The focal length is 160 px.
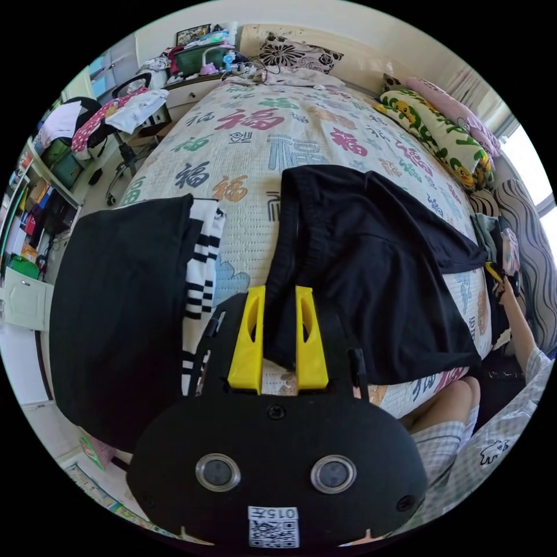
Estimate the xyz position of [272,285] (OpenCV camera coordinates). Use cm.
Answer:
(-1.4, 0.2, 24.9)

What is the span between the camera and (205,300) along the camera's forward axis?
215 millimetres

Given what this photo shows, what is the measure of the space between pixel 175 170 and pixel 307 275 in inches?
16.21

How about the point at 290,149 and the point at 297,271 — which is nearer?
the point at 297,271

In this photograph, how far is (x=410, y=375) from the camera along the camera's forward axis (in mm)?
251

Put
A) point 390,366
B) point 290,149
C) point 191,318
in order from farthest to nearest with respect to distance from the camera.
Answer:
1. point 290,149
2. point 390,366
3. point 191,318

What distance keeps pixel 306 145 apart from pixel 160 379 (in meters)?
0.595

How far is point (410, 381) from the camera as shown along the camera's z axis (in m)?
0.252

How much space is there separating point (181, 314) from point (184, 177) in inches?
12.79

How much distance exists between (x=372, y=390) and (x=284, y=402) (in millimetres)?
296

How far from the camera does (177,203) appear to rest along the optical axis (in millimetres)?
150

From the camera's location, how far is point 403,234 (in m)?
0.296

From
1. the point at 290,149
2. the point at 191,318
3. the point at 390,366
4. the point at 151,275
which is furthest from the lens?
the point at 290,149

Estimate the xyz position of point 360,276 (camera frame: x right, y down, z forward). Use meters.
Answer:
(0.137, -0.013, 0.265)

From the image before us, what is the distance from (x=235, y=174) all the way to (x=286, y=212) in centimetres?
16.3

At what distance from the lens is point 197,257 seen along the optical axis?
20.0 cm

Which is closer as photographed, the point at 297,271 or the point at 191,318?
the point at 191,318

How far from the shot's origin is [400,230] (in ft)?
0.974

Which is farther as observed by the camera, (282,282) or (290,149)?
(290,149)

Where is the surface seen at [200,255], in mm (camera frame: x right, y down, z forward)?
(-110, -38, 203)

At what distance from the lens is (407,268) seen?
28.5 centimetres

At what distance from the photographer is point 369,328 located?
0.252 metres

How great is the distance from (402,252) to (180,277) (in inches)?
15.83
